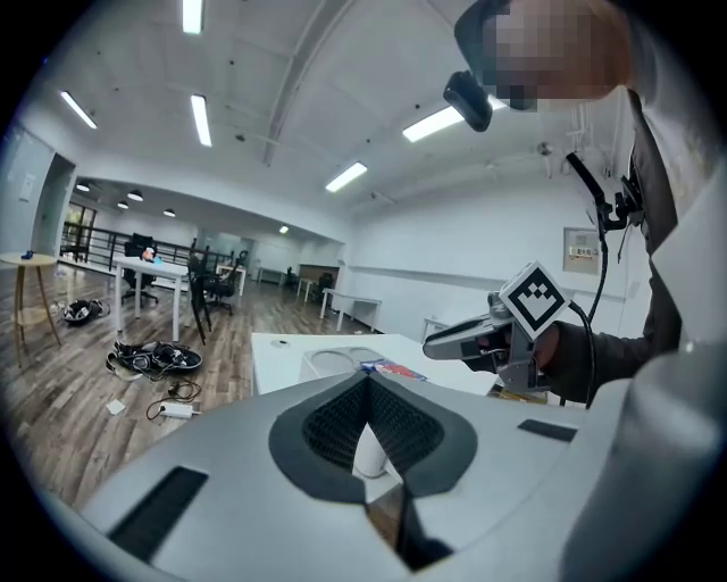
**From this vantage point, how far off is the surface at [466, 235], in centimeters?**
Roughly 238.8 cm.

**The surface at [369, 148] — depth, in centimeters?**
Roughly 251.6 cm.

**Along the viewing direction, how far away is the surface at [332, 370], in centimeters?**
Roughly 30.0 cm.

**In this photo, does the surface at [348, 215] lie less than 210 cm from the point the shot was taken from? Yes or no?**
No.

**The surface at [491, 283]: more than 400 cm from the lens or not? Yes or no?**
No.

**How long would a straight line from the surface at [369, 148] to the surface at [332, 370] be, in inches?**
Roughly 133.9 in.

